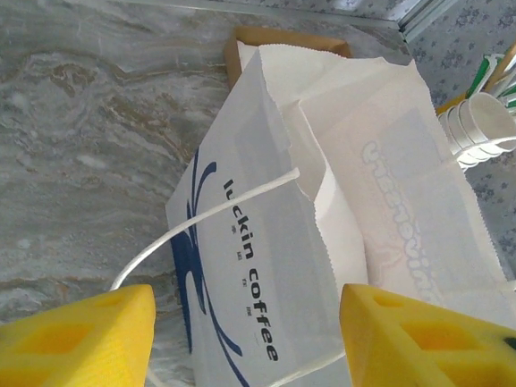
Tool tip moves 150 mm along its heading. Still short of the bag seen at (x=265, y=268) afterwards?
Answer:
No
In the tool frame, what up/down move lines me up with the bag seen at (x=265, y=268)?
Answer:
Move 65 mm down.
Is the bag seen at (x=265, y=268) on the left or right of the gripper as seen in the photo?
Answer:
For the bag seen at (x=265, y=268), it's right.
